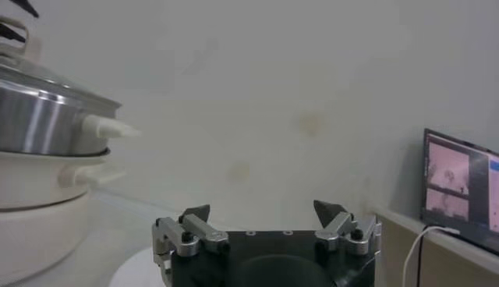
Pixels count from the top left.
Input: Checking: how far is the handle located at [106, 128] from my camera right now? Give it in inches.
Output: Estimated at 11.6 in.
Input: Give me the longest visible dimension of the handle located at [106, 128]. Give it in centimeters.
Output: Maybe 7.0 cm.
